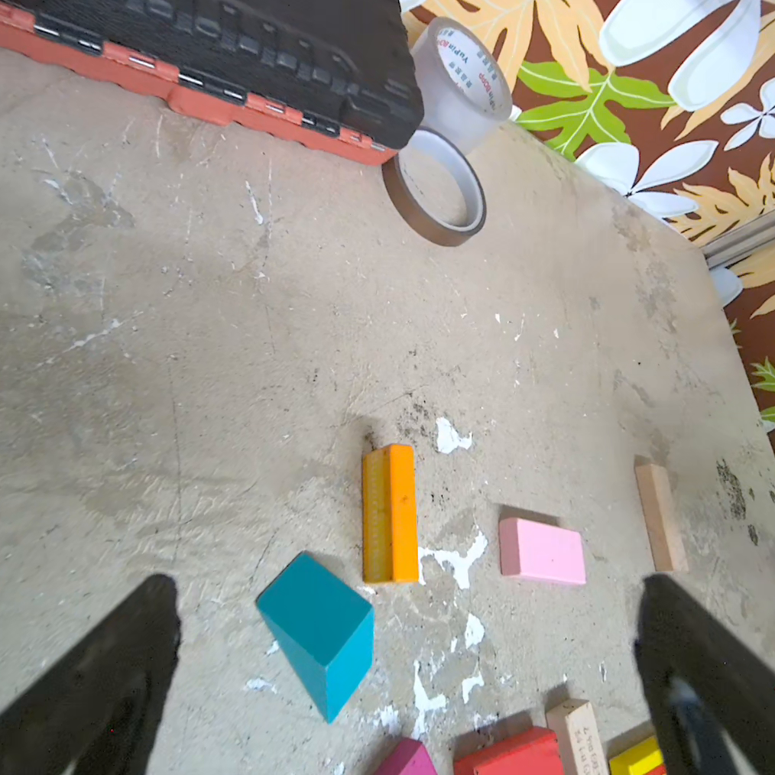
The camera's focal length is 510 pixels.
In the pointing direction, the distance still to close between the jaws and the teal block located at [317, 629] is 7.2 centimetres.
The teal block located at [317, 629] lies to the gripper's left.
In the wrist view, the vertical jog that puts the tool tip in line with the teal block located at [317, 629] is 11.2 centimetres down.
